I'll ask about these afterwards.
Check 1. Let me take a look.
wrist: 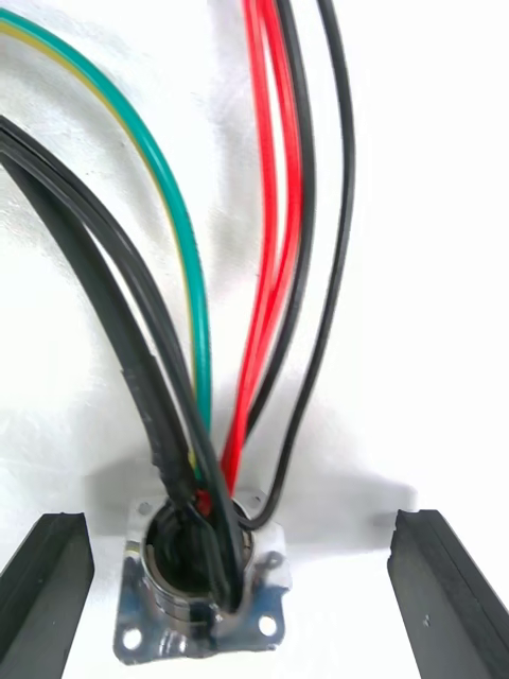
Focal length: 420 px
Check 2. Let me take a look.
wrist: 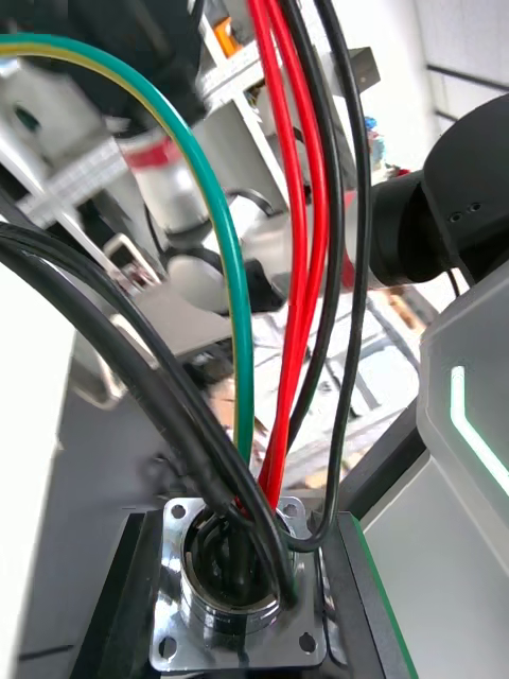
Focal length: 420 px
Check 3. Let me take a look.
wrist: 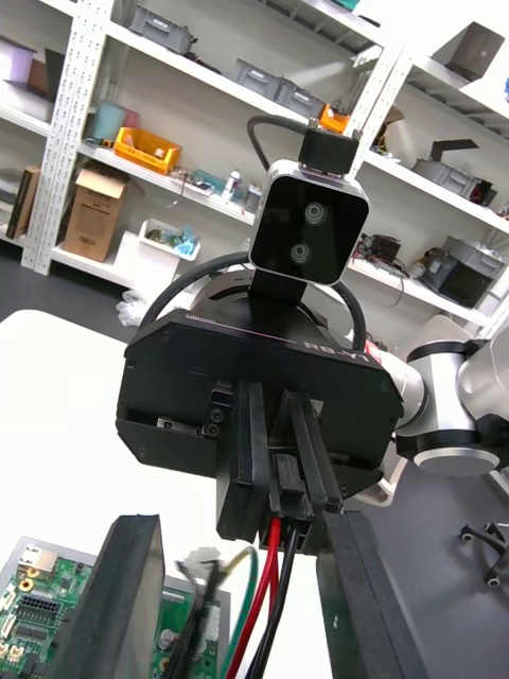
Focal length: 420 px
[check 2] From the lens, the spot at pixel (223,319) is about 137 cm away.
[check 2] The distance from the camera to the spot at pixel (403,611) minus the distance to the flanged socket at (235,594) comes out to 6 cm.
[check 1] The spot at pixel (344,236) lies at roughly 9 cm from the camera.
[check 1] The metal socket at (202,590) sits 8 cm from the camera.
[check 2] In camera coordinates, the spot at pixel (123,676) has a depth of 7 cm.
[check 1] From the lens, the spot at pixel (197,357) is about 8 cm away.
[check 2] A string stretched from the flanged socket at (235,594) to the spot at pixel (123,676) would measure 3 cm.
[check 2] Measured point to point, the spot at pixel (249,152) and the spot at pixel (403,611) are 287 cm apart.
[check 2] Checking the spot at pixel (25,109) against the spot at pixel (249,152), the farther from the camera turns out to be the spot at pixel (249,152).
